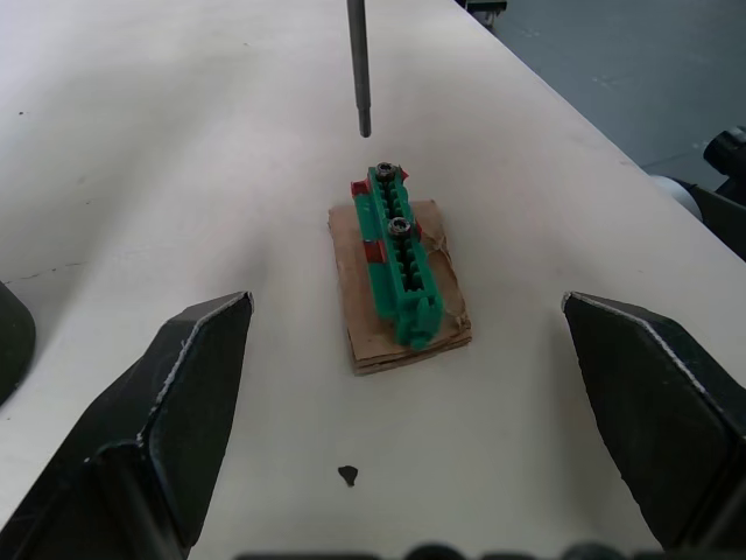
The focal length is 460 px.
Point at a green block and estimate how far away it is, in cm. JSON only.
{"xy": [402, 280], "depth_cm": 9.9}
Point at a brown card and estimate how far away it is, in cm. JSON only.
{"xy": [377, 352], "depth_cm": 10.0}
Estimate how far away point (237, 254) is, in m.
0.12
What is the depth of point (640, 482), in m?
0.07
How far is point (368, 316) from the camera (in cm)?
10.6
